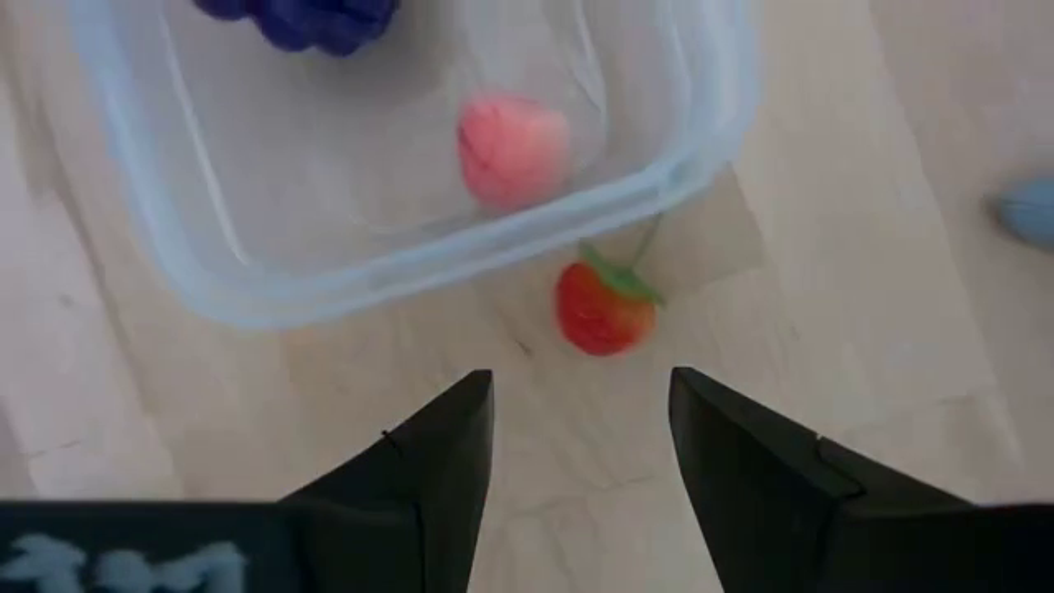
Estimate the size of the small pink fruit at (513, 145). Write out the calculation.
Physical size ≈ 2.6 cm
Edge pixels: (513, 96), (513, 210)
Size in the image = 210 − 96 = 114 px
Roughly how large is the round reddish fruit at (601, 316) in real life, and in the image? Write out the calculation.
Physical size ≈ 2.5 cm
Edge pixels: (556, 291), (641, 338)
Size in the image = √((641 − 556)² + (338 − 291)²) = 97 px
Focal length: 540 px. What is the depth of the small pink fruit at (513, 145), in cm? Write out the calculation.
Distance from the camera = focal length × physical size / size in the image = 540 × 2.6 / 114 = 12.3 cm
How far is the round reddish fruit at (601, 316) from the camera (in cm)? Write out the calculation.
Distance from the camera = focal length × physical size / size in the image = 540 × 2.5 / 97 = 13.9 cm
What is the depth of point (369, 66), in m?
0.15
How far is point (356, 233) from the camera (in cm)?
15.3
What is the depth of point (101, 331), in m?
0.16
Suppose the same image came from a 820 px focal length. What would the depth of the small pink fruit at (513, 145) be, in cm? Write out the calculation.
Distance from the camera = focal length × physical size / size in the image = 820 × 2.6 / 114 = 18.7 cm
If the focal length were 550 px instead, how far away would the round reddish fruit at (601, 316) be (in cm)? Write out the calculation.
Distance from the camera = focal length × physical size / size in the image = 550 × 2.5 / 97 = 14.2 cm
